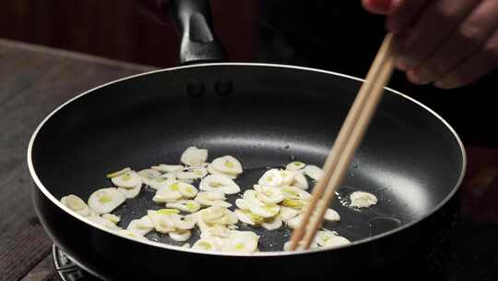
* **which farther the sliced garlic @ column 219, row 185 vs the wooden chopstick @ column 347, row 144:** sliced garlic
* **depth at the spot at pixel column 41, row 240 (centimeters):** 68.3
* **the spot at pixel column 144, row 134 z-depth (centimeters):** 77.1
* **the spot at pixel column 291, row 206 z-depth (centimeters):** 69.8
* **Distance (the sliced garlic @ column 219, row 185, the wooden chopstick @ column 347, row 144) (centimeters):** 13.9
